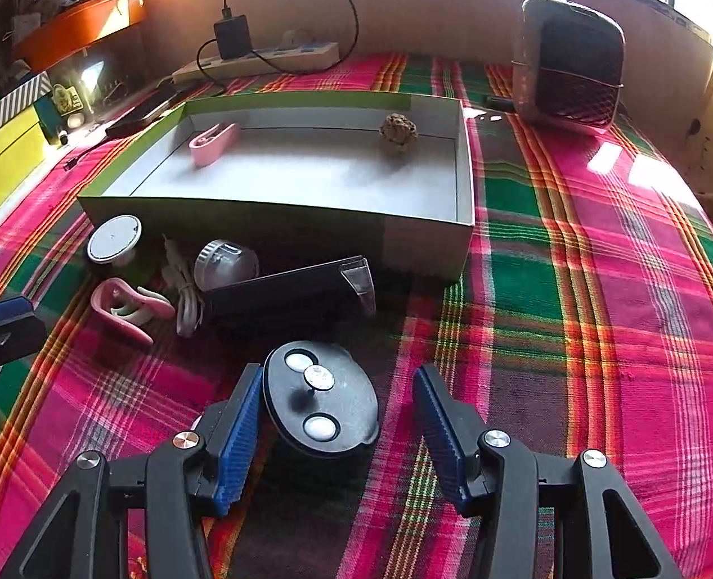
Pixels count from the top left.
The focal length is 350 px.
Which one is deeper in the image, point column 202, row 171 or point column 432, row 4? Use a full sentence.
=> As for point column 432, row 4 and point column 202, row 171, the farther away is point column 432, row 4.
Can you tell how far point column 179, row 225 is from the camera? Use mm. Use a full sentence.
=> The range from the camera to point column 179, row 225 is 168 millimeters.
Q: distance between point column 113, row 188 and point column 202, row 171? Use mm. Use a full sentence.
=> The actual distance between point column 113, row 188 and point column 202, row 171 is close to 71 millimeters.
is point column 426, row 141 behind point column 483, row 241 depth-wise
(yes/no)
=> Yes.
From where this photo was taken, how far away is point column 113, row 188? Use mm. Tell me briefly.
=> Point column 113, row 188 sits 200 millimeters from the camera.
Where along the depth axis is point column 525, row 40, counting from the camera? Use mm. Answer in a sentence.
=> The camera's distance to point column 525, row 40 comes out to 217 millimeters.
